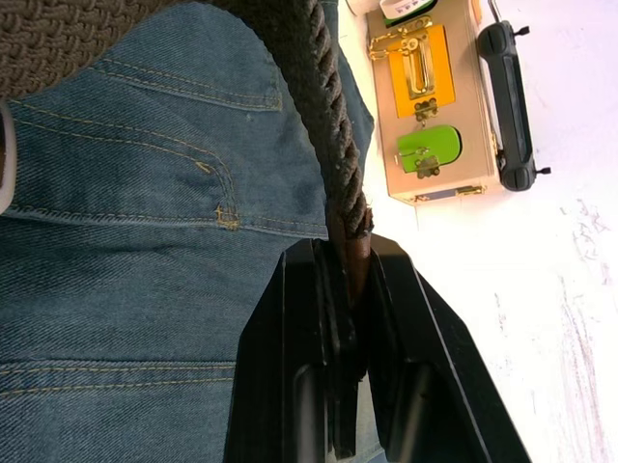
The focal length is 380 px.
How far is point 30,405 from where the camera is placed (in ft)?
0.39

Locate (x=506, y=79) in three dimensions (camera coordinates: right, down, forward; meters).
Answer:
(0.234, -0.178, 0.453)

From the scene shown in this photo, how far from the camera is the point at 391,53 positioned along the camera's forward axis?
0.52 meters

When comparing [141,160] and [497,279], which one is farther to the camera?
[497,279]

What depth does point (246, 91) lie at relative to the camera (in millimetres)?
246

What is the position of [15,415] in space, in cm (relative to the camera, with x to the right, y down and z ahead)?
(-9.0, 5.7, 11.6)

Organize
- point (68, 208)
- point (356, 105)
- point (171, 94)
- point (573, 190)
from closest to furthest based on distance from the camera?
point (68, 208) < point (171, 94) < point (356, 105) < point (573, 190)

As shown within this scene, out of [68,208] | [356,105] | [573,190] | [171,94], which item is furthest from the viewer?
[573,190]

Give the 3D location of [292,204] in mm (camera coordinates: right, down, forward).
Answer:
(-12, -17, 261)

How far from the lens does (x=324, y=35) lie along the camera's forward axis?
0.222ft

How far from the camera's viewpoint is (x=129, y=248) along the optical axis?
0.16m

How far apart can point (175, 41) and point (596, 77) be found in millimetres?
565

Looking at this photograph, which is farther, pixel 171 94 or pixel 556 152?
pixel 556 152

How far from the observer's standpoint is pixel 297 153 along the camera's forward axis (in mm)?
279

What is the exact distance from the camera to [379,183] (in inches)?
19.50

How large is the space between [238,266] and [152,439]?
9.1 centimetres

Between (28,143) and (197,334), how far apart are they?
0.10 m

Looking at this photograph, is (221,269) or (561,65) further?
(561,65)

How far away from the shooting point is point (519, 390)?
0.54 m

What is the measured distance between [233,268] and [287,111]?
0.13 m

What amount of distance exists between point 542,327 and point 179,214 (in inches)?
21.35

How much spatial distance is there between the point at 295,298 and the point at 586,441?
0.62 meters

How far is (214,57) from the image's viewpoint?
227 millimetres
